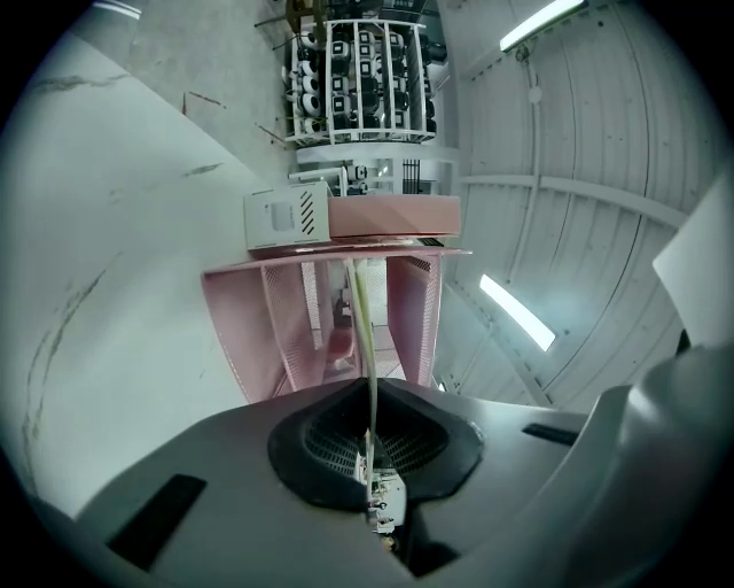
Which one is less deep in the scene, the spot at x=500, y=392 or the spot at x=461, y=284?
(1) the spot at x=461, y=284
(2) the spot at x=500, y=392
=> (2) the spot at x=500, y=392
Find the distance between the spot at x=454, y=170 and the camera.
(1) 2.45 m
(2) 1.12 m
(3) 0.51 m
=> (1) 2.45 m
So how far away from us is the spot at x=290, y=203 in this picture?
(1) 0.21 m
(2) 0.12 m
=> (1) 0.21 m
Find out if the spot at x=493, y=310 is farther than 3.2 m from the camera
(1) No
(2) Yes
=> (1) No
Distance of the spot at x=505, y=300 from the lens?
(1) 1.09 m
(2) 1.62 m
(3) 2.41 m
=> (2) 1.62 m
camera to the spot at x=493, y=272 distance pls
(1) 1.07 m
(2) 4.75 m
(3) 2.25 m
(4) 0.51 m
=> (3) 2.25 m
